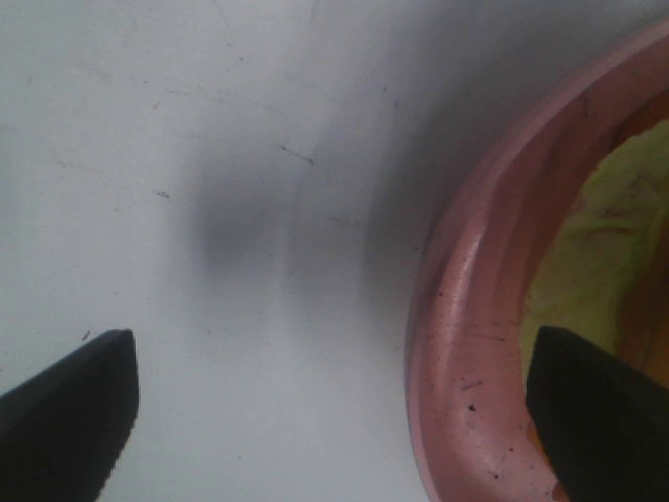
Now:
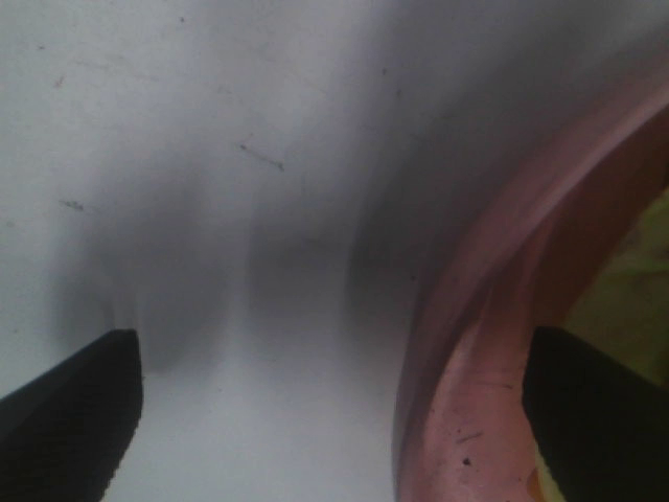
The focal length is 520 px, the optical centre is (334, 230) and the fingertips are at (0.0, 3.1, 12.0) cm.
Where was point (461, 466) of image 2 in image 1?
[467, 412]
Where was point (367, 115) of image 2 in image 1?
[373, 121]
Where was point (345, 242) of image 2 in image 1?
[362, 220]
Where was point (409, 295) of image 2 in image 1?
[413, 259]
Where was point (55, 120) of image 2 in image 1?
[153, 132]
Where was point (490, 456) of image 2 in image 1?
[492, 404]
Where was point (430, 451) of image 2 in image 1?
[439, 395]
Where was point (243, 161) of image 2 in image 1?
[283, 159]
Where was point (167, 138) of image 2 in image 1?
[230, 143]
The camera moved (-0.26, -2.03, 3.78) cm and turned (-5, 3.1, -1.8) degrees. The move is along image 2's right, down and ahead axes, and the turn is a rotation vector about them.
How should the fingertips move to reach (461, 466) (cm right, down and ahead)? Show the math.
Same point in image 1: (467, 412)
Lens distortion: small
With the camera's turn undone = (467, 412) rotated by (5, -3.1, 1.8) degrees = (430, 364)
Shift in y = 364 - 466 = -102 px
Pixels from centre = 364 - 230 = 134 px
Depth = (focal length * move down - pixels from centre * move ahead) / shift = (520 * (-2.03) - 134 * 3.78) / (-102) = (-1055.6 - 506.52) / (-102) = -1562.12 / (-102) = 15.3 cm
Right of the camera = (x - centre x) * depth / focal length = (461 - 334) * 15.3 / 520 = 3.7 cm
Down from the camera = (y - centre y) * depth / focal length = (466 - 230) * 15.3 / 520 = 6.9 cm
From the fingertips = (right, down, depth) - fingertips = (3.7, 6.9, 15.3) - (0.0, 3.1, 12.0) = (3.7, 3.8, 3.3) cm
Between the fingers? no
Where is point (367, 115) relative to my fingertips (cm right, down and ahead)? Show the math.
Same point in image 1: (373, 121)
Lens distortion: small
With the camera's turn undone = (373, 121) rotated by (5, -3.1, 1.8) degrees = (350, 74)
Shift in y = 74 - 115 = -41 px
Pixels from centre = 74 - 230 = -156 px
Depth = (focal length * move down - pixels from centre * move ahead) / shift = (520 * (-2.03) - (-156) * 3.78) / (-41) = (-1055.6 - (-589.68)) / (-41) = -465.92 / (-41) = 11.4 cm
Right of the camera = (x - centre x) * depth / focal length = (367 - 334) * 11.4 / 520 = 0.7 cm
Down from the camera = (y - centre y) * depth / focal length = (115 - 230) * 11.4 / 520 = -2.5 cm
From the fingertips = (right, down, depth) - fingertips = (0.7, -2.5, 11.4) - (0.0, 3.1, 12.0) = (0.7, -5.6, -0.6) cm
Between the fingers? no
